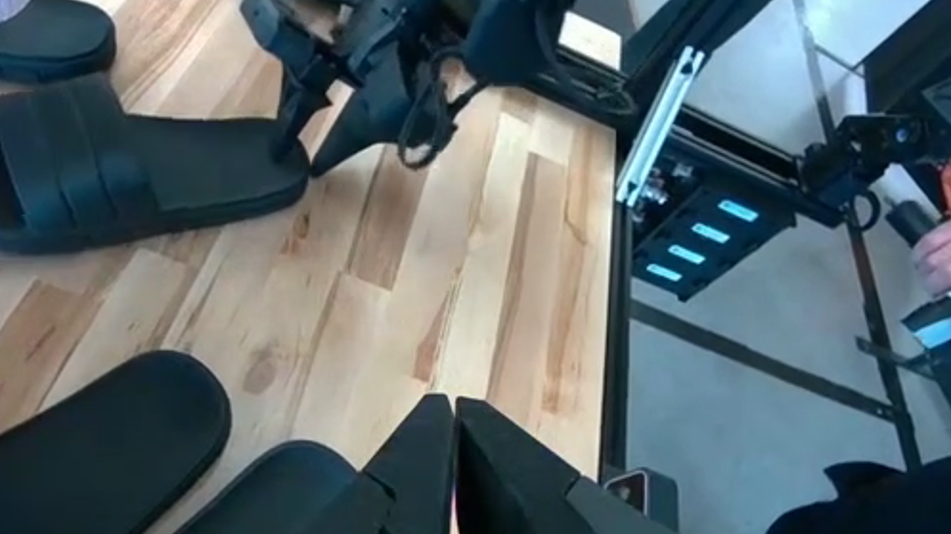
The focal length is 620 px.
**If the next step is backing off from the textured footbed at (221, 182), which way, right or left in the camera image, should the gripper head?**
Right.

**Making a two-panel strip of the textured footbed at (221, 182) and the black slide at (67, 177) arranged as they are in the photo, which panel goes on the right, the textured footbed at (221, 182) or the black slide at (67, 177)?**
The textured footbed.

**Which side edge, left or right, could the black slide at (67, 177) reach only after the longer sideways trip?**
Right.

